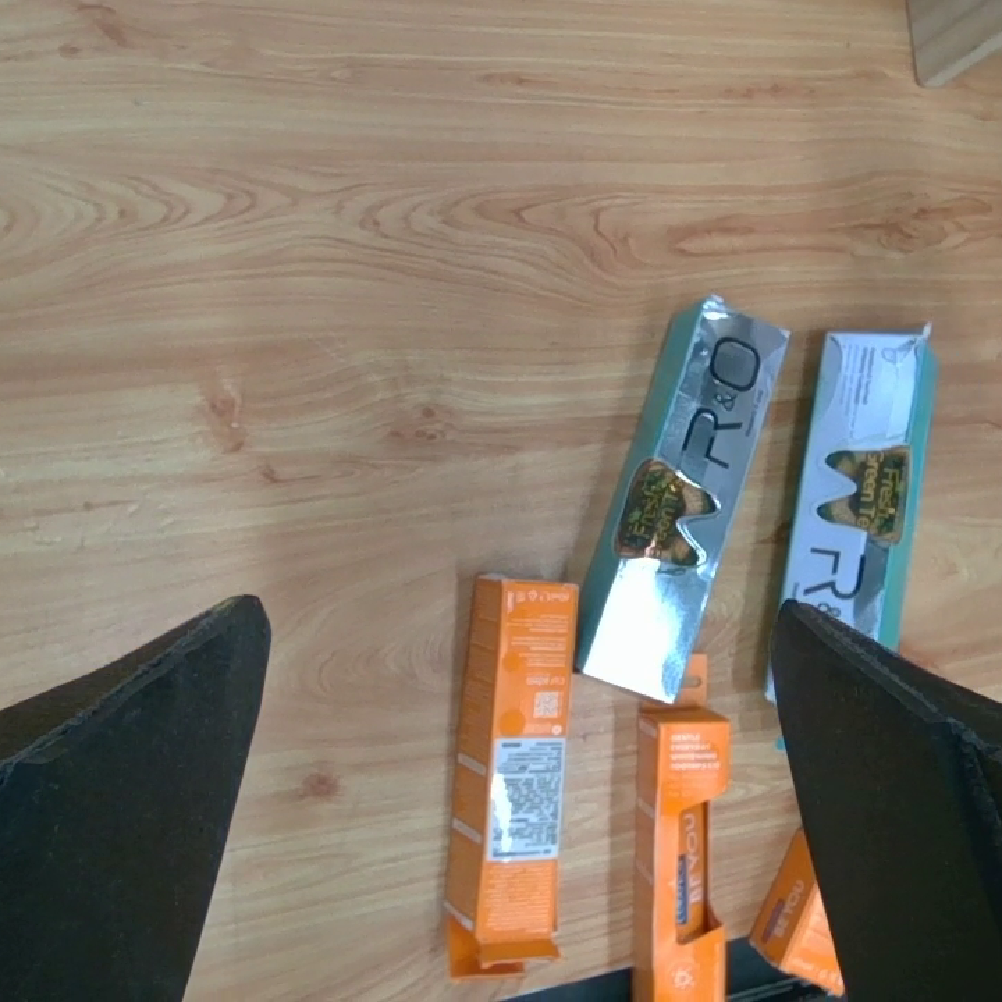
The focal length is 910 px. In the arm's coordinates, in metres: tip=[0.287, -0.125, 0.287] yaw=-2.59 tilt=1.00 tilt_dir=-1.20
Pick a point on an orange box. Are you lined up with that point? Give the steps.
Orange box: at (501, 892)
Going straight down, the gripper lands at: (360, 607)
Error right in the picture ~ 0.062 m
Error up in the picture ~ -0.123 m
Picture right, in the arm's axes = (cos(yaw), sin(yaw)) = (cos(-2.59), sin(-2.59)) = (-0.852, -0.524)
Picture up, in the arm's axes = (-sin(yaw), cos(yaw)) = (0.524, -0.852)
Move = error right * picture right + error up * picture up = 0.062 * (-0.852, -0.524) + (-0.123) * (0.524, -0.852) = (-0.117, 0.072) m
New position = tip + move = (0.287, -0.125) + (-0.117, 0.072) = (0.170, -0.053) m
Distance to move = sqrt((-0.117)**2 + 0.072**2) = 0.137 m
Lined up (within 0.02 m)? 0.137 >= 0.02, so no
